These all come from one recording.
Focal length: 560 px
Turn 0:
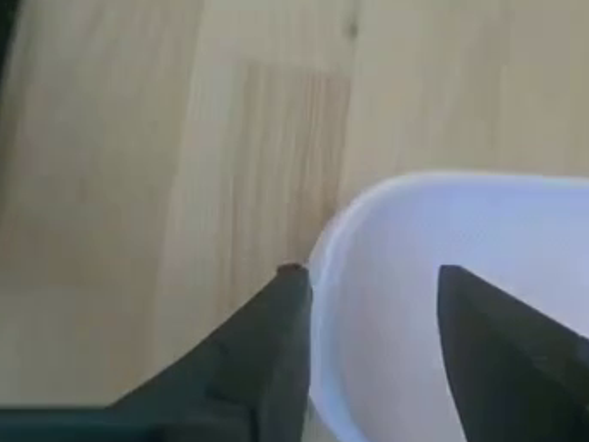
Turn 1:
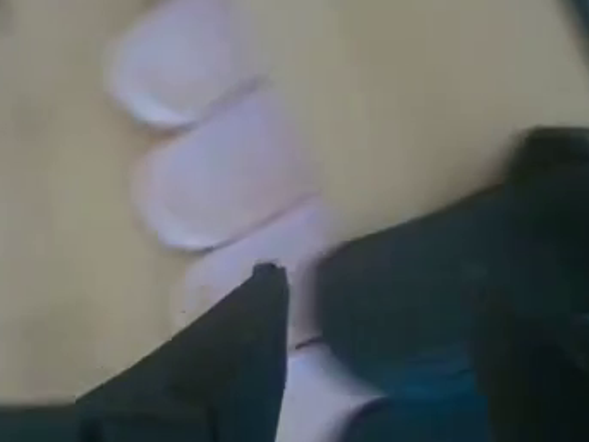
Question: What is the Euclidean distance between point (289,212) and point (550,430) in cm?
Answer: around 32.2cm

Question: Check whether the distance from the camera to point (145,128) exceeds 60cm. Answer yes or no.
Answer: no

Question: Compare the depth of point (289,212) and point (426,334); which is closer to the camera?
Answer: point (426,334)

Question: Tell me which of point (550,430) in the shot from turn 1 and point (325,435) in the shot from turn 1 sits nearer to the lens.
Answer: point (550,430) in the shot from turn 1

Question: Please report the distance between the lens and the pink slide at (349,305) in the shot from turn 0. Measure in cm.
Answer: around 14.0cm

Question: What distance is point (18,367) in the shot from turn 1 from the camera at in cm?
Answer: around 34.9cm

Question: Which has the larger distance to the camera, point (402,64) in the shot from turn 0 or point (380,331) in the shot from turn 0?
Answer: point (402,64) in the shot from turn 0

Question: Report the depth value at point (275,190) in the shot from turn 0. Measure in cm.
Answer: around 16.2cm

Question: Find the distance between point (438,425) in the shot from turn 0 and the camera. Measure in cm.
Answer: around 14.2cm

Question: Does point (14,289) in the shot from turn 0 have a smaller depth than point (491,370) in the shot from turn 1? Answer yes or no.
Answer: no

